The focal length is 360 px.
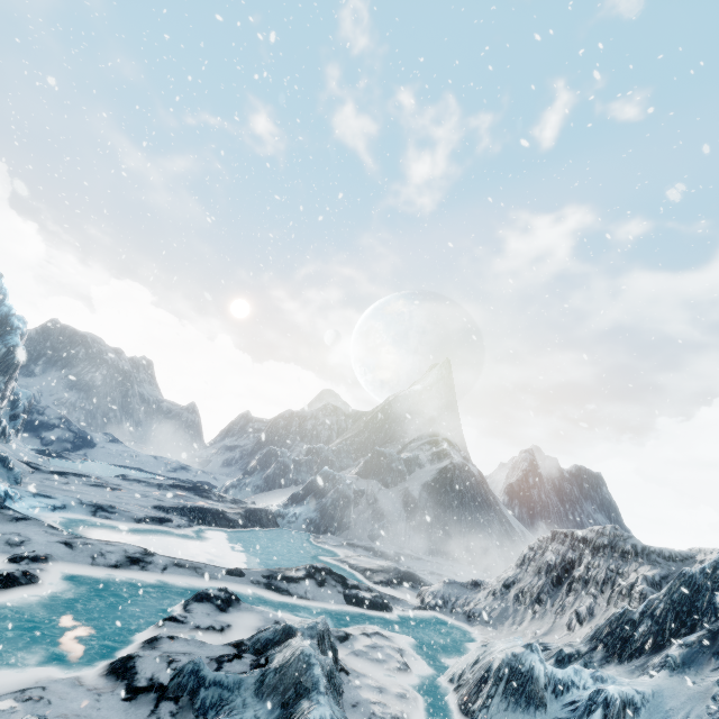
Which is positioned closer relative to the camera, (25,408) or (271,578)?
(271,578)

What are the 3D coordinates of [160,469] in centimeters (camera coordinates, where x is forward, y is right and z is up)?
(6094, -3380, -1857)

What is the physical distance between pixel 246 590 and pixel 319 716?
28.7ft

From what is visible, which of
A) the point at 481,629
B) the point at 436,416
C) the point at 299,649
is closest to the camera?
the point at 299,649

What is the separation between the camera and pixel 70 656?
6.95m

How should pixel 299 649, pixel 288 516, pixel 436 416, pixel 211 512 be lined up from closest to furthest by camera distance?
pixel 299 649, pixel 211 512, pixel 288 516, pixel 436 416

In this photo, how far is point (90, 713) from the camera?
5.13 metres

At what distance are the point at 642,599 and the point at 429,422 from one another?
45577 millimetres

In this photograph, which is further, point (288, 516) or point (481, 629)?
point (288, 516)

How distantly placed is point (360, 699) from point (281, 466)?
141ft

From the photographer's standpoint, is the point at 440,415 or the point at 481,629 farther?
the point at 440,415

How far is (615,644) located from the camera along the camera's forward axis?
33.0 ft

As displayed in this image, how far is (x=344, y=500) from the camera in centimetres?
3656

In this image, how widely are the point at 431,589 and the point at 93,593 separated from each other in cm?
1376

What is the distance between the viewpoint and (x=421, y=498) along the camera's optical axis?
3969 cm

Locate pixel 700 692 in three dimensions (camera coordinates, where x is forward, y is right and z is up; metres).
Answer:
(7.90, 7.49, -7.32)

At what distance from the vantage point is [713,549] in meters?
14.4

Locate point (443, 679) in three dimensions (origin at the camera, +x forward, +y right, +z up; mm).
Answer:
(9406, 2190, -8363)

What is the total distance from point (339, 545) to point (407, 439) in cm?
3145

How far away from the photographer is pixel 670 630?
32.0 feet

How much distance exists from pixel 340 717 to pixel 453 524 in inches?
1379

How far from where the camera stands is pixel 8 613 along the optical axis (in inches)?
308

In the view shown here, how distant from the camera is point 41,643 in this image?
716 centimetres
